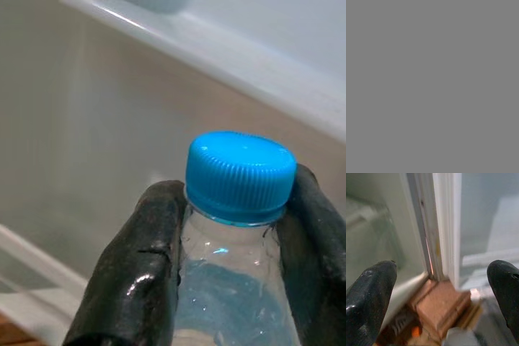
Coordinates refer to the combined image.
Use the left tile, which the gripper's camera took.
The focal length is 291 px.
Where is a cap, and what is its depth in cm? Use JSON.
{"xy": [241, 175], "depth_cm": 6.8}
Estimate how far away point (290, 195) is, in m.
0.079
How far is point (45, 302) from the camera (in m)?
0.303
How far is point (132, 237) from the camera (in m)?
0.064
